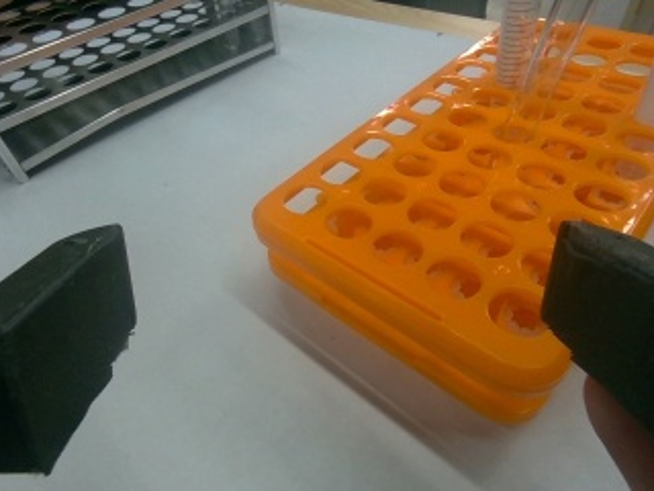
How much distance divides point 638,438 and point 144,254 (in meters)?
0.22

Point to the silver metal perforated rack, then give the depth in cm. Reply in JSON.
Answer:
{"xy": [88, 70], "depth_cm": 30.2}

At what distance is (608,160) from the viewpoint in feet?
0.62

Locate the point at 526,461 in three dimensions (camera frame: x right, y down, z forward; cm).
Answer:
(6.8, 7.3, 15.4)

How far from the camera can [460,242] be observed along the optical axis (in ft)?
0.52

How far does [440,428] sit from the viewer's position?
0.16 m

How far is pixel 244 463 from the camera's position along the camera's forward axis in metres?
0.16

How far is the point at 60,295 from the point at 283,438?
4.63 inches

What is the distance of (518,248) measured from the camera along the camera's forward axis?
15.6 cm

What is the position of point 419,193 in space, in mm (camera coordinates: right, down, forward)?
(37, -21, 179)

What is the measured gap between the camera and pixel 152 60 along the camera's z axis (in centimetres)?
31.8

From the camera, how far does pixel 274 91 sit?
353mm

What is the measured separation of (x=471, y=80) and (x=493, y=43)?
0.06m

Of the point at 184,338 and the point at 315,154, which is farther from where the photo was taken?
the point at 315,154

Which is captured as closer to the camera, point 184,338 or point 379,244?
point 379,244

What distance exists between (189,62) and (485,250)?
0.29 m

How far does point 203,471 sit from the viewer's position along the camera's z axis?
0.16m

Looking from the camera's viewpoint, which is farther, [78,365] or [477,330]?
[477,330]
